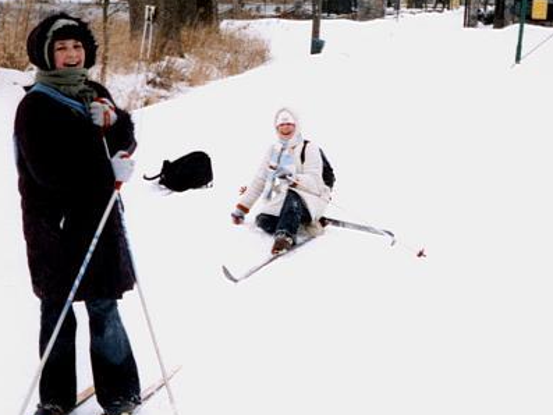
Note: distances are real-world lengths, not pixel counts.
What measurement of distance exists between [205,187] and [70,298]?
15.9 ft

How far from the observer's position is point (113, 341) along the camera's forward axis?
3526 millimetres

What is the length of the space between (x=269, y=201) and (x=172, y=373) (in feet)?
10.0

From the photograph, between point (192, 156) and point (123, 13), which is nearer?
point (192, 156)

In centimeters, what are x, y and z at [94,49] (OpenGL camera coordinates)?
(-89, 77, -345)

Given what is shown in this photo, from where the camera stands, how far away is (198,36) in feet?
60.1

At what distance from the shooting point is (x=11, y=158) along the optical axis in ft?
27.9

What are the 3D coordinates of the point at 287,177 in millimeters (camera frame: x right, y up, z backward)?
(100, 282, -6762)

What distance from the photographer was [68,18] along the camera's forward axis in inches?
132

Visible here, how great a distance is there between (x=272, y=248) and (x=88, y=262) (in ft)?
10.7

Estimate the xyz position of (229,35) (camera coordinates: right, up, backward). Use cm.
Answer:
(-133, 480, -1998)

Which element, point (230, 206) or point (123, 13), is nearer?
point (230, 206)

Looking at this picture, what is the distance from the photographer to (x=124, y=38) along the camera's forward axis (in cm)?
1511

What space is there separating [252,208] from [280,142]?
105 centimetres

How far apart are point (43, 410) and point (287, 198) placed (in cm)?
355

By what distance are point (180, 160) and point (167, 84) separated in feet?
22.8

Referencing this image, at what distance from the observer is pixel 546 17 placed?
4038 cm

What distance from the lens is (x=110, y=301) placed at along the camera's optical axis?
347cm

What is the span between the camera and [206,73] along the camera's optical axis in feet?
53.3

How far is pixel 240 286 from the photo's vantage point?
18.7 ft
